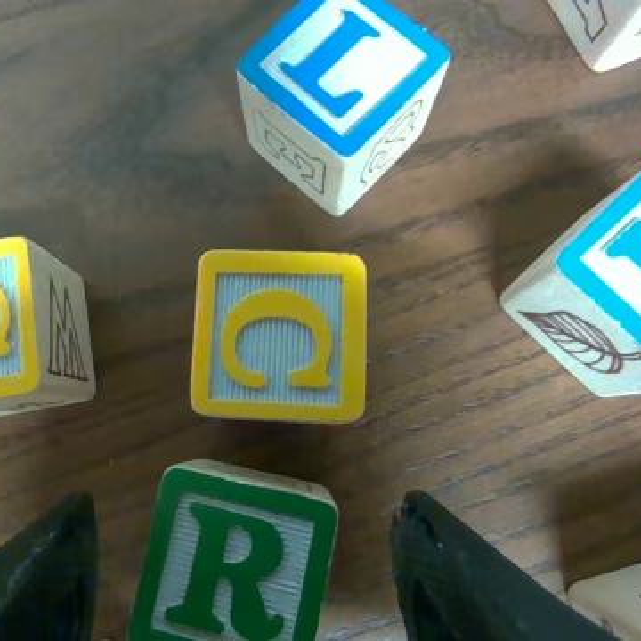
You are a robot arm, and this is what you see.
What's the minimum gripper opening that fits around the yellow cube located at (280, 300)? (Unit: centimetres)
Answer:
about 3.0 cm
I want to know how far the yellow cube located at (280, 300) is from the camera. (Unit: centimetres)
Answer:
about 10.2 cm
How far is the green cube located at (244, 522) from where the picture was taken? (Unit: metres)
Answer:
about 0.096 m
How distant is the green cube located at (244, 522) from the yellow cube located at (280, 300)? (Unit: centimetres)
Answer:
about 3.8 cm
